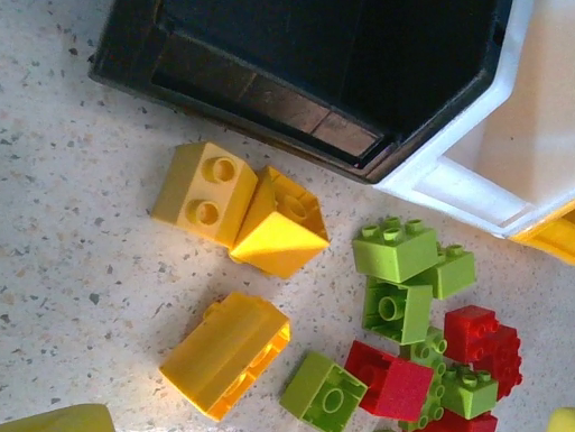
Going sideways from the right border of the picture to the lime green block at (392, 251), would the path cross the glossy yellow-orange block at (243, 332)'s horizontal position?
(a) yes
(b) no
(b)
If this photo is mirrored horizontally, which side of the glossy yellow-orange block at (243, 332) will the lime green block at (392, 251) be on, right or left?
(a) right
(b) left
(b)
